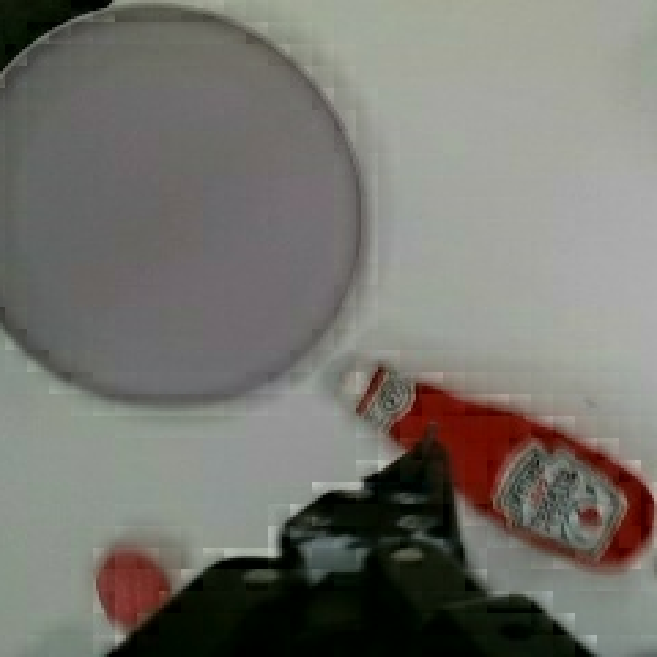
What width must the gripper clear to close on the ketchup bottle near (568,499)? 60 mm
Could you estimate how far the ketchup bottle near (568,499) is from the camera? 494 mm
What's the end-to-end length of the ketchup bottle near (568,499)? 198 mm
